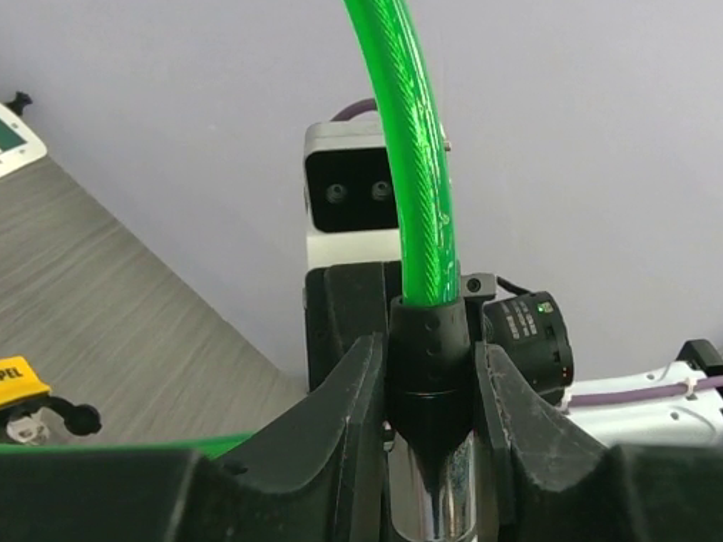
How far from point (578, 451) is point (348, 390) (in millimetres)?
43

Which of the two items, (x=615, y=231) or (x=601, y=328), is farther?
(x=601, y=328)

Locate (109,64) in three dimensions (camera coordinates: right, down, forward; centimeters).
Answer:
(-25.7, -21.2, 67.1)

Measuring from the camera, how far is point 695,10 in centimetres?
57.3

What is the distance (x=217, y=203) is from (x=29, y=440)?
338 mm

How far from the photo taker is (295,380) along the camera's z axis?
78.1 cm

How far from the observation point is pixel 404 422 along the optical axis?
0.136 meters

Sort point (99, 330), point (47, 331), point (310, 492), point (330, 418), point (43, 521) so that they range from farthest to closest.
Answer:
point (99, 330) > point (47, 331) > point (330, 418) > point (310, 492) > point (43, 521)

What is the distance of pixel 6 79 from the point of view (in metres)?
0.688

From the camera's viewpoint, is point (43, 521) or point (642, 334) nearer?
point (43, 521)

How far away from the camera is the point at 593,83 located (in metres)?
0.613

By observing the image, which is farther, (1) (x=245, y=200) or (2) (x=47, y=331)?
(1) (x=245, y=200)

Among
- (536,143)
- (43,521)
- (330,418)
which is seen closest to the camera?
(43,521)

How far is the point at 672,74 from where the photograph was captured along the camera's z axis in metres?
0.599

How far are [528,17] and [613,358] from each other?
41.2 cm

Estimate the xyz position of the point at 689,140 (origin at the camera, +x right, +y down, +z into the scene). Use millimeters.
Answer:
(351, -140, 621)

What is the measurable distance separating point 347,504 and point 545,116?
24.15 inches

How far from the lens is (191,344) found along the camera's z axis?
0.645 meters

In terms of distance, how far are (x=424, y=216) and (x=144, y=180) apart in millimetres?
646

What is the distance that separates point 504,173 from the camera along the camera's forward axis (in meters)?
0.661

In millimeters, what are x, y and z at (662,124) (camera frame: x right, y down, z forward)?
(319, -155, 619)

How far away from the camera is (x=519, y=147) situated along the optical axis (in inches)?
25.53

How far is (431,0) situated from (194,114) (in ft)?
0.899
